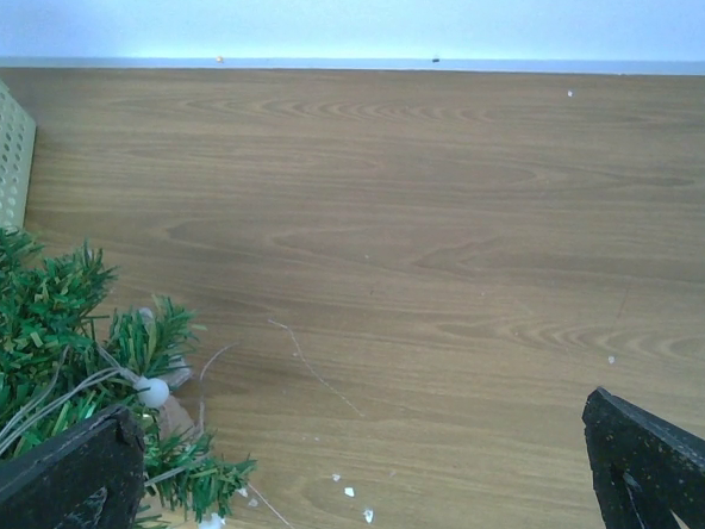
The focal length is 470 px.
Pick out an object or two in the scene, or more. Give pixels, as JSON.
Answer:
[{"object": "thin thread", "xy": [311, 369]}]

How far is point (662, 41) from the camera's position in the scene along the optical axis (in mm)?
479

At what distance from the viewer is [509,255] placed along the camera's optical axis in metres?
0.41

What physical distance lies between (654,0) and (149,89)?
0.55 meters

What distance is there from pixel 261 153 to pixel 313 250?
0.14 metres

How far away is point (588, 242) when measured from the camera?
0.40 m

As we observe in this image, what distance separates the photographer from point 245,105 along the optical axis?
529mm

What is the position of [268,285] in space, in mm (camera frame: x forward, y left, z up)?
(424, 76, -19)

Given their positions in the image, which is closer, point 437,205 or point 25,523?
point 25,523

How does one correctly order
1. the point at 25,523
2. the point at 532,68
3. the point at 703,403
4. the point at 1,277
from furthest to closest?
the point at 532,68 > the point at 703,403 > the point at 1,277 > the point at 25,523

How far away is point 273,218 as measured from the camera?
455 mm

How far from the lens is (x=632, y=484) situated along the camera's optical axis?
80 mm

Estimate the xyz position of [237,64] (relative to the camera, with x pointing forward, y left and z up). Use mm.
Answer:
(576, 142, 246)

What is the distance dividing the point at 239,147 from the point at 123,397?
32.4cm

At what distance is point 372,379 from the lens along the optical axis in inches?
14.74

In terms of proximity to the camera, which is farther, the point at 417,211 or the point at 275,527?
the point at 417,211

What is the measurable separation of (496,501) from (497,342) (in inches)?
4.58

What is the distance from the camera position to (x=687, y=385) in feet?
1.12
